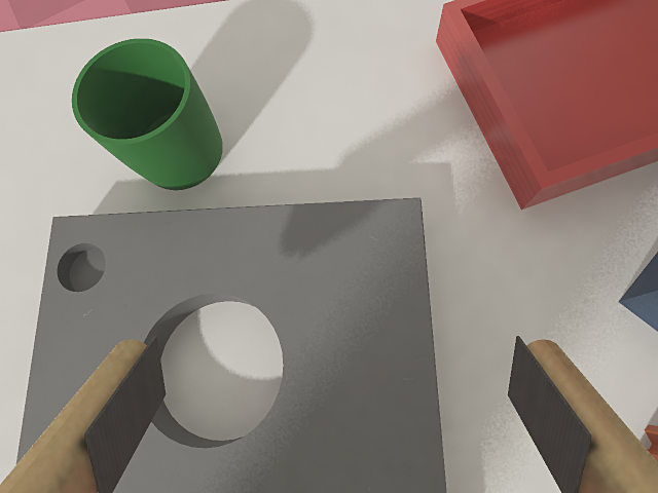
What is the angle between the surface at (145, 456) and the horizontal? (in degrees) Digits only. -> 0
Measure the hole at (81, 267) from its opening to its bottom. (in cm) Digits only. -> 0.7
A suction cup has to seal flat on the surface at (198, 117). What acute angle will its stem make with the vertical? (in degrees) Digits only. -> 89
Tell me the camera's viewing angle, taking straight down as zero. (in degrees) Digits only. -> 16
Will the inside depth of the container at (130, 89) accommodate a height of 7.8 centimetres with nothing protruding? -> No.
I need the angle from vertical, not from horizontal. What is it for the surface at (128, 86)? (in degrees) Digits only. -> 2
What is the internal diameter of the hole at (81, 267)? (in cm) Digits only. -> 1.8
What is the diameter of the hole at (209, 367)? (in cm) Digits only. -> 5.0
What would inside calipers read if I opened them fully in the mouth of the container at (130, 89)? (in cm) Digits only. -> 3.8
